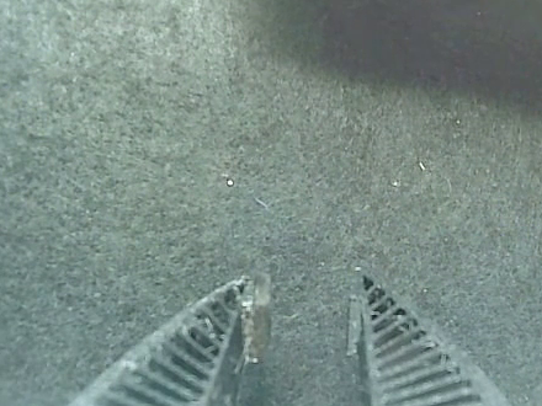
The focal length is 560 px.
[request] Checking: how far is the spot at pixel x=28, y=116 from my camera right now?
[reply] 0.142 metres.
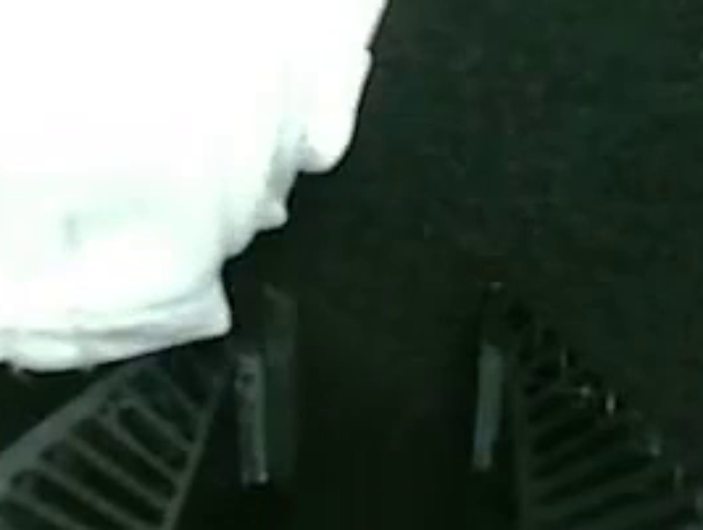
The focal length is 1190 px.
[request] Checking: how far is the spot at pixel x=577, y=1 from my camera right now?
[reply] 0.124 metres.
